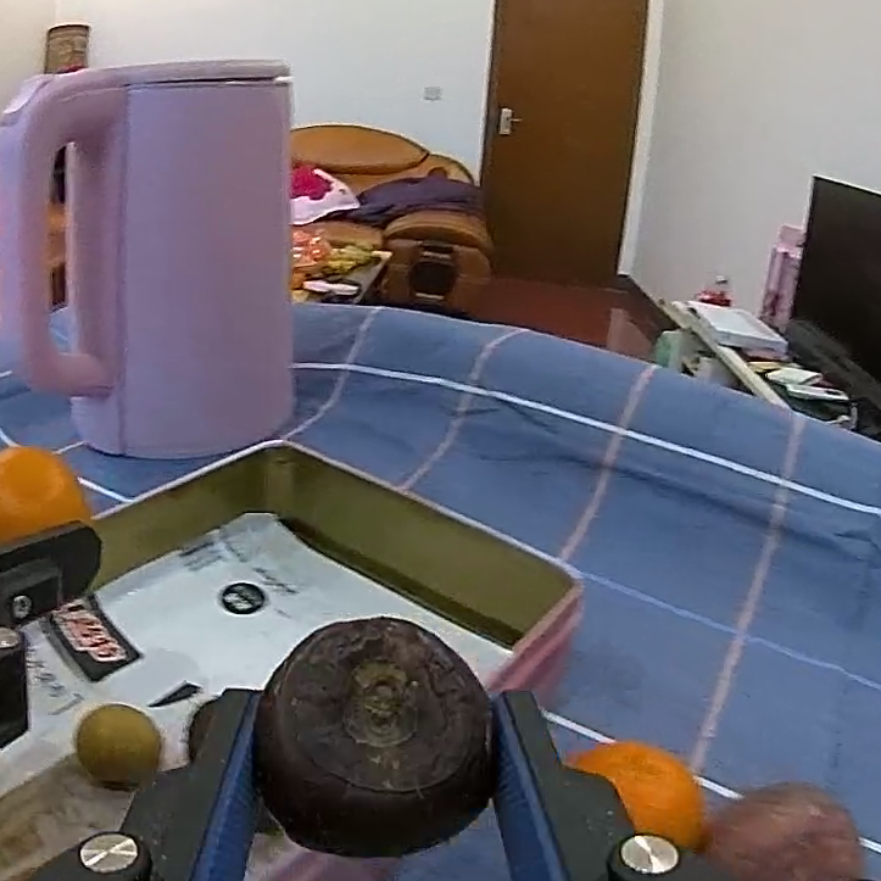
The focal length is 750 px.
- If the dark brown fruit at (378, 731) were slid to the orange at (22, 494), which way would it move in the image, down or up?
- Up.
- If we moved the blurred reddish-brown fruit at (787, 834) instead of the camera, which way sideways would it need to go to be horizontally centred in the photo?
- Left.
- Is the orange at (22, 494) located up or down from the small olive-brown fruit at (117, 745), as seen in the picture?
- Up.
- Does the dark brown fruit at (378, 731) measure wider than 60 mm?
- No.
